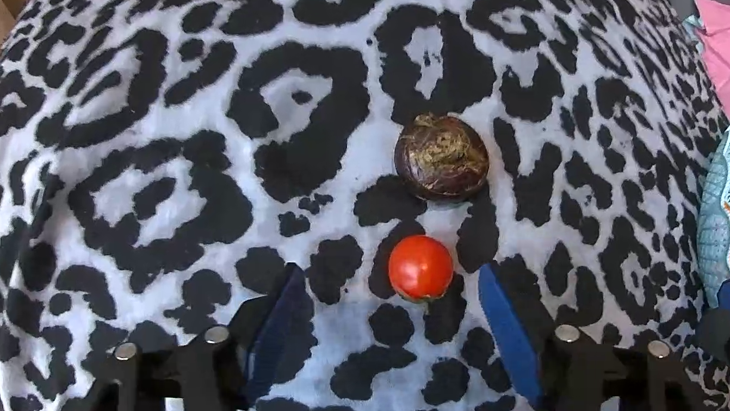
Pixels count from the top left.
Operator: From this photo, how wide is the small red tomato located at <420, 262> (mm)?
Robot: It's about 26 millimetres across.
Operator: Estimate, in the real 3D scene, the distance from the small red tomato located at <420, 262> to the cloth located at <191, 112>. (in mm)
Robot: 127 millimetres
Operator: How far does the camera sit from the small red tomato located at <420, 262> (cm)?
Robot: Maybe 12.7 centimetres.
